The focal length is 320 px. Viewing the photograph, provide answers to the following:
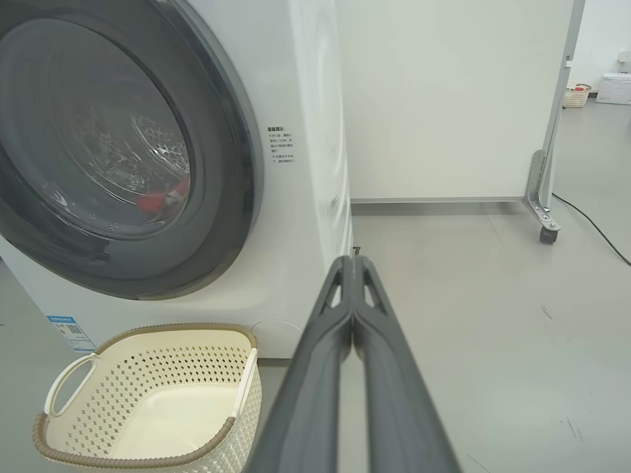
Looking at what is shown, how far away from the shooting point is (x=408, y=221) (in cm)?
109.6

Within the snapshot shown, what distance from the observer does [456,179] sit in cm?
99.3

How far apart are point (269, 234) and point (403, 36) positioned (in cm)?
69.6

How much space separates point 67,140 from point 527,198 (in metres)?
1.136

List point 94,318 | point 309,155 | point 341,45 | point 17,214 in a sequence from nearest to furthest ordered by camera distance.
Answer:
point 309,155
point 17,214
point 94,318
point 341,45

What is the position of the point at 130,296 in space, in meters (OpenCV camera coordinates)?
(-0.285, 0.093, 0.506)

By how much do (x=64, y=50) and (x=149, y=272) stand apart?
29.3 cm

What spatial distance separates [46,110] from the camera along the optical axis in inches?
18.49

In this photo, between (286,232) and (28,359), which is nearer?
(286,232)

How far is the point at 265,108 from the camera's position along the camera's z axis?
38.4 cm

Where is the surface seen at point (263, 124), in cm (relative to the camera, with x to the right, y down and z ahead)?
(-6.1, -13.1, 39.3)

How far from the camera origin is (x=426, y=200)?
3.457 feet

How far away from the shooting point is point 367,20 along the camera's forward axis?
0.839 meters

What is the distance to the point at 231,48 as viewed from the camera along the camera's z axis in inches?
14.28

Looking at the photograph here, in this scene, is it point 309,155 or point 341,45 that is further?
point 341,45

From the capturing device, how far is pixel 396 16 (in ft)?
2.699

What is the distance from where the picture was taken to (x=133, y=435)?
52.1 cm

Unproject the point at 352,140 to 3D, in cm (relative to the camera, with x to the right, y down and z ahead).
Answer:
(11.2, -29.2, 99.7)

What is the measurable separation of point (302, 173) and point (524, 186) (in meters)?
0.867

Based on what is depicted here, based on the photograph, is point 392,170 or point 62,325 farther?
point 392,170

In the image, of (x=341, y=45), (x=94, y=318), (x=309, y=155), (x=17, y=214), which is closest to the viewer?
(x=309, y=155)

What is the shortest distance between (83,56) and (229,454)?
1.729 ft

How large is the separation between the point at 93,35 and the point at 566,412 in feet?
2.740
